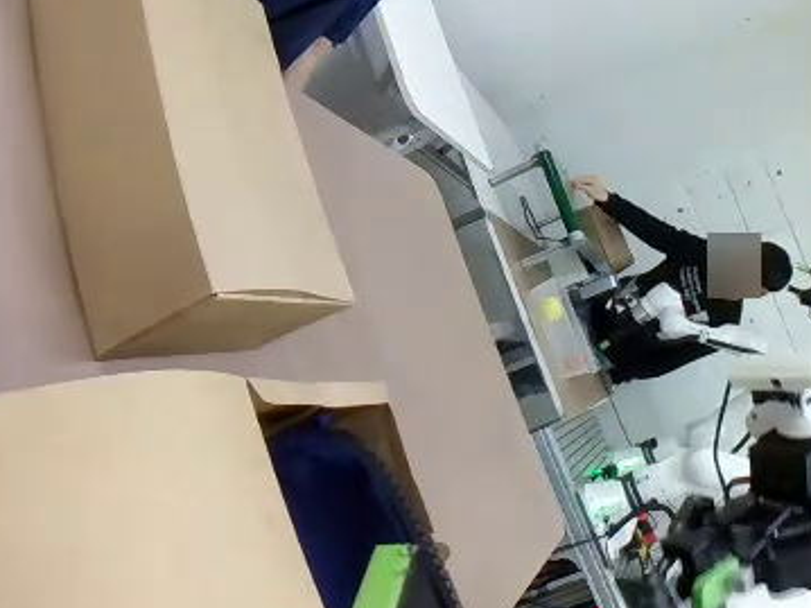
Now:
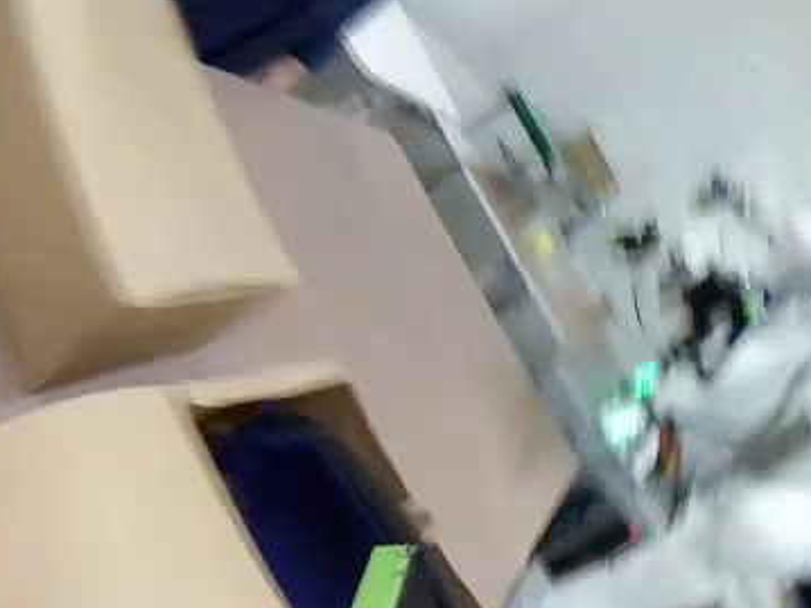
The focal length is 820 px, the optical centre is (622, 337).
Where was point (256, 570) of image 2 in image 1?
[299, 568]
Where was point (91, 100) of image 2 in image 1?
[199, 87]
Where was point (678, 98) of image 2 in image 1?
[701, 185]
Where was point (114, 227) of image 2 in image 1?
[208, 214]
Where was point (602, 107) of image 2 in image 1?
[625, 182]
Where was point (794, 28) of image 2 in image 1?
out of view
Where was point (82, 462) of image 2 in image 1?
[158, 433]
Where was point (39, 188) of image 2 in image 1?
[138, 161]
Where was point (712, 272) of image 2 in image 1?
moved
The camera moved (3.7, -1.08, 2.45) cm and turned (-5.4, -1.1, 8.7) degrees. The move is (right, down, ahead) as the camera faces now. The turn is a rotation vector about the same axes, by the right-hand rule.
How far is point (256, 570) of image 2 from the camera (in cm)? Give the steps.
Same point in image 1: (299, 568)
Lens distortion: too large to triangulate
Depth by eye ≈ 32.5 cm
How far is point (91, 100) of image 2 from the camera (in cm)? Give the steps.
Same point in image 1: (199, 87)
Lens distortion: too large to triangulate
Depth by eye ≈ 35.1 cm
